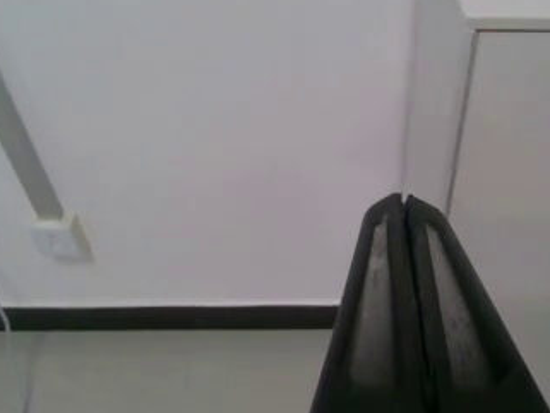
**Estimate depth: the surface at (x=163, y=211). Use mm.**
I'd say 963 millimetres.

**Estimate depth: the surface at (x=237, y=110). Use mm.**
Approximately 823 millimetres.

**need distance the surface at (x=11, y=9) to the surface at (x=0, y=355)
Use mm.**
Estimated: 710 millimetres.

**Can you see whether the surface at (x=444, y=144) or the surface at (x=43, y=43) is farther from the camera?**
Probably the surface at (x=43, y=43).

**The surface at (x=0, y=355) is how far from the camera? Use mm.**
Approximately 1176 millimetres.

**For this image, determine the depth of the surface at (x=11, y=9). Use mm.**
Roughly 763 millimetres.

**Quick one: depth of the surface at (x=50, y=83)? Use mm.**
Looks like 824 millimetres.

